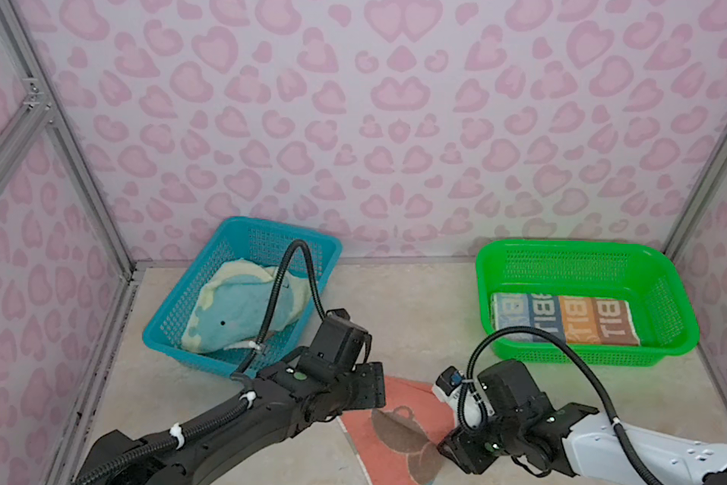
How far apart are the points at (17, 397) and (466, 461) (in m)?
0.720
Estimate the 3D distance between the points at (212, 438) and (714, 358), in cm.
102.1
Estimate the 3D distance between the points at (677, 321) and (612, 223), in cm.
27.2
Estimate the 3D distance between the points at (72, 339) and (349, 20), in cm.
76.2
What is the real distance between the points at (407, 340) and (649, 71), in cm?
62.2
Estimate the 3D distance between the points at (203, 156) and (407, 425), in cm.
62.3
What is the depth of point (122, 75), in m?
0.948
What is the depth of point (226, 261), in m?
1.153
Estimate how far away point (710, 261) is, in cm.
114.2
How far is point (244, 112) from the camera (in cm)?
100.9
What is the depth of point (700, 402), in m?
1.020
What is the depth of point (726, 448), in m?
0.510
